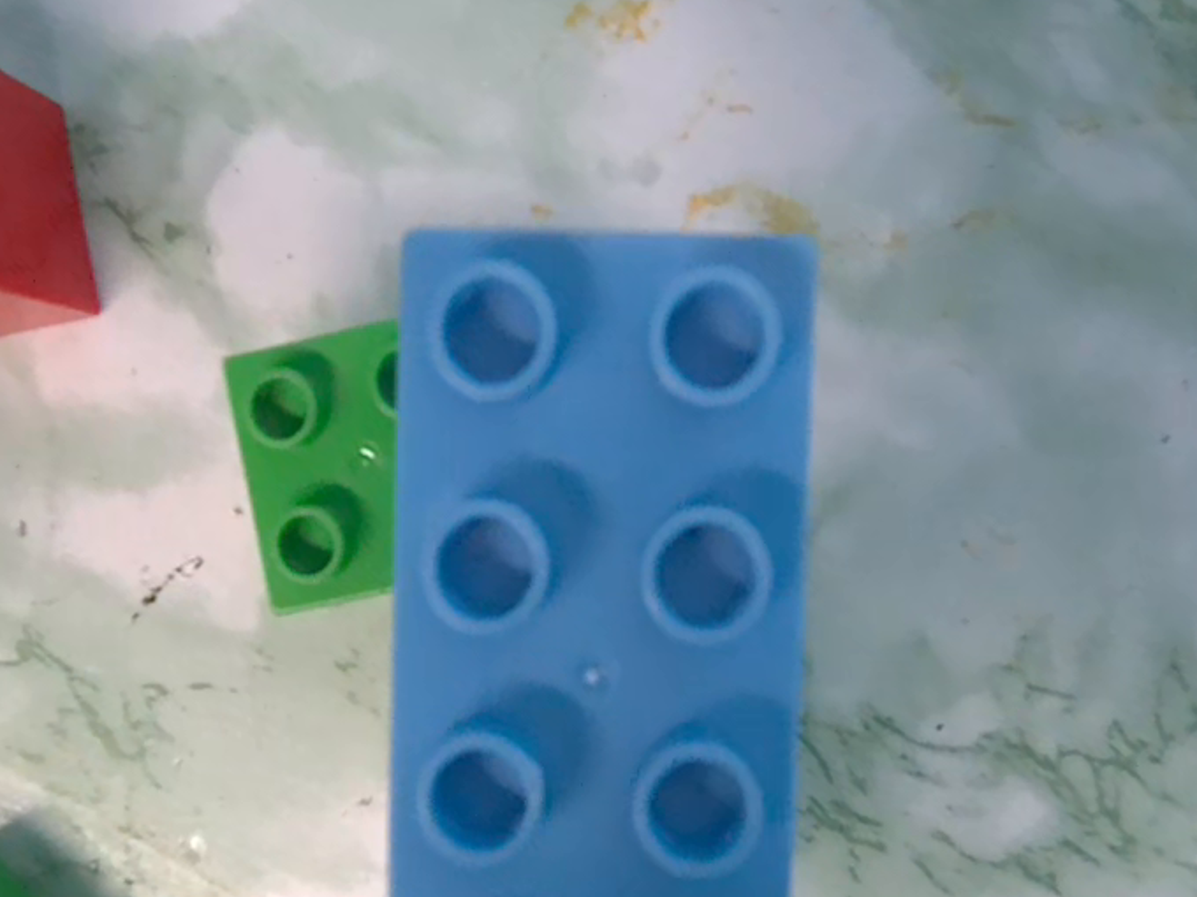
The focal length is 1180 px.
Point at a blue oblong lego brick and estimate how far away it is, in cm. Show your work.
Position in the image: (601, 366)
Edges: (394, 665), (800, 680)
Size in the image = sqrt((800 - 394)^2 + (680 - 665)^2) = 406 px
True size: about 3.1 cm
Depth = focal length * true size / size in the image = 1180 * 3.1 / 406 = 9.0 cm
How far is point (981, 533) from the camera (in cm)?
18.1
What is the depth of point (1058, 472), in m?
0.18
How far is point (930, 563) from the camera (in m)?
0.18
